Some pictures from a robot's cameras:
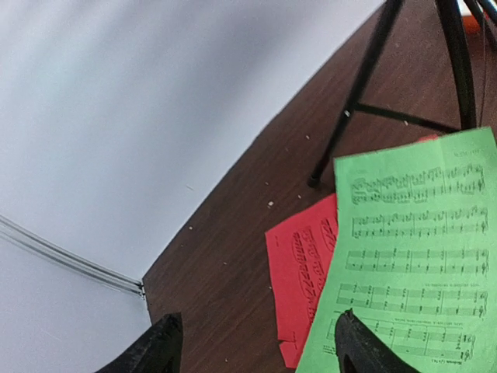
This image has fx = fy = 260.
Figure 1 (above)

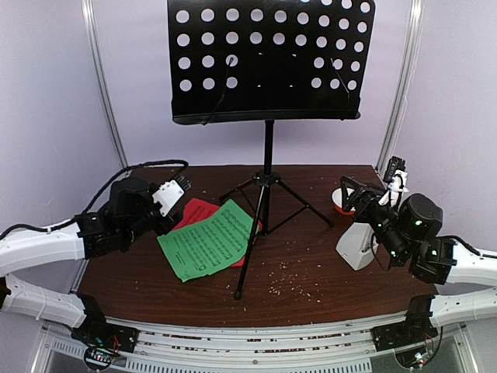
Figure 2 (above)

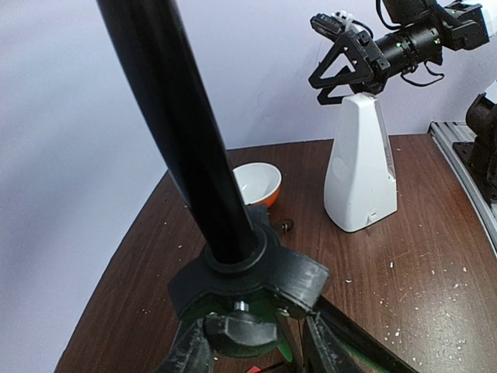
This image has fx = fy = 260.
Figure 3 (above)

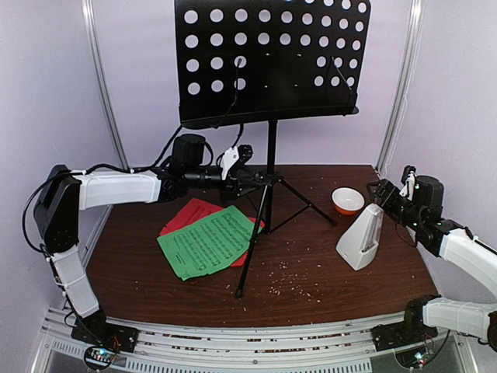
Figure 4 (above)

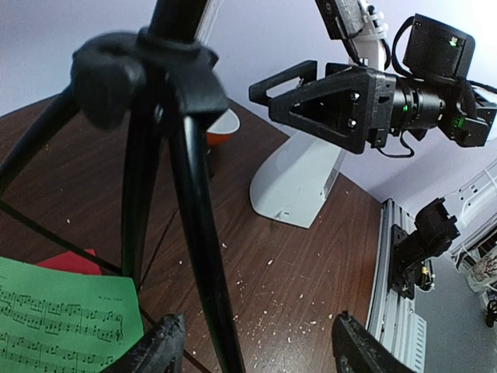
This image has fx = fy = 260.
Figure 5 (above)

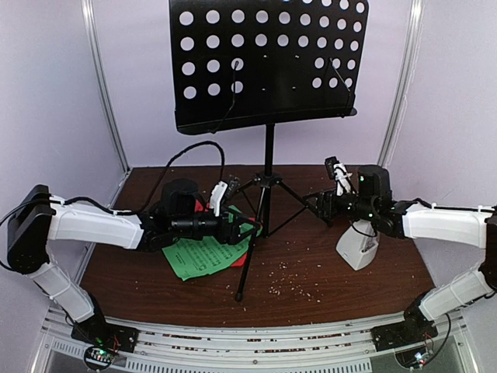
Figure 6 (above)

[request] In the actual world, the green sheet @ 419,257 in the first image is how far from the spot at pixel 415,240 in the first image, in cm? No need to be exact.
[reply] That's roughly 2 centimeters.
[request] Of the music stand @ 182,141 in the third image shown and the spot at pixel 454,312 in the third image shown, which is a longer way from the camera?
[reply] The spot at pixel 454,312 in the third image shown, I'd say.
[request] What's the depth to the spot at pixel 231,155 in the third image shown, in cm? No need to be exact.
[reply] Looks like 67 centimeters.
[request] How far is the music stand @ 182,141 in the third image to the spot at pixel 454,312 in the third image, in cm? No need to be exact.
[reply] Best guess: 37 centimeters.
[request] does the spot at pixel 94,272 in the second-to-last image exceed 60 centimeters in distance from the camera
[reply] no
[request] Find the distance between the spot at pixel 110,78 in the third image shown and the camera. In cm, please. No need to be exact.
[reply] About 49 centimeters.
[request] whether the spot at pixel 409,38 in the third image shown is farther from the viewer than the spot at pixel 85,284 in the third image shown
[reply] no
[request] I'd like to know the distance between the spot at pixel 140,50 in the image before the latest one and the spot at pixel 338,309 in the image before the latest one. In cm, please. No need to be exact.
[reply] About 38 centimeters, straight-line.
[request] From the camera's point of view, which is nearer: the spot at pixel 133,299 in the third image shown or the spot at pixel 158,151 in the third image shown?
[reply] The spot at pixel 133,299 in the third image shown is closer to the camera.
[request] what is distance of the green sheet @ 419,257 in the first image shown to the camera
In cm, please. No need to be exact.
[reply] The depth is 24 centimeters.
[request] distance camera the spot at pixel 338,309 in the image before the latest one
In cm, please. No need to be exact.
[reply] Its depth is about 34 centimeters.
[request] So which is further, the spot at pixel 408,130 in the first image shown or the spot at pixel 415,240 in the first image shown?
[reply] It's the spot at pixel 408,130 in the first image shown.
